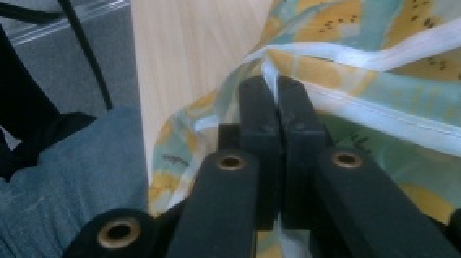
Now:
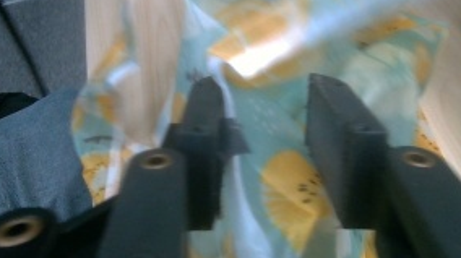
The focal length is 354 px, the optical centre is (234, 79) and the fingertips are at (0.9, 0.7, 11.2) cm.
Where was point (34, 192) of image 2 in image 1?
[97, 209]
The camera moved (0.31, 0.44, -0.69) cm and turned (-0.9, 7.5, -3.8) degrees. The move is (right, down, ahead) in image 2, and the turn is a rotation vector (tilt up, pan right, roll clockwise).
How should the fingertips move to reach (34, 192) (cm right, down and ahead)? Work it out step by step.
Match in image 1: (97, 209)
Lens distortion: small
With the camera's turn undone = (97, 209) rotated by (0.9, -7.5, 3.8) degrees = (33, 199)
Disparity in y = 199 - 192 = 7 px, too small to triangulate
Estimated depth ≈ 28.6 cm
Right of the camera ≈ -16.3 cm
Down from the camera ≈ 9.2 cm
Offset = (right, down, depth) - fingertips = (-16.3, 9.2, 28.6) - (0.9, 0.7, 11.2) = (-17.2, 8.5, 17.4) cm
Between the fingers? no
